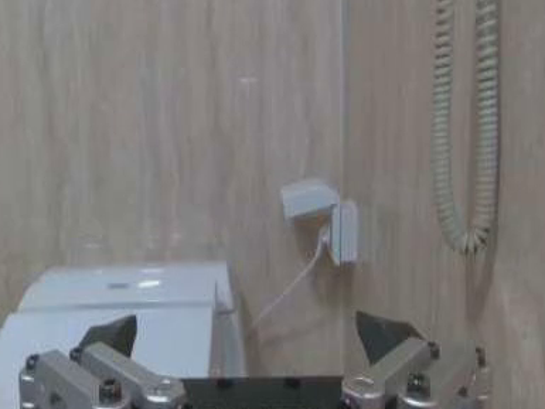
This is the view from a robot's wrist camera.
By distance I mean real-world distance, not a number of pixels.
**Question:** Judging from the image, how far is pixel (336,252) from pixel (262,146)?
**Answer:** 0.260 m

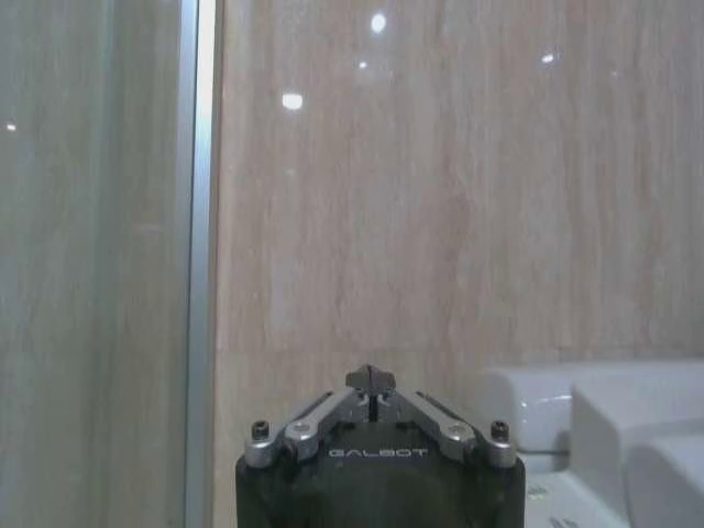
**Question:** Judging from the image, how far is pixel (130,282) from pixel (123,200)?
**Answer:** 0.083 m

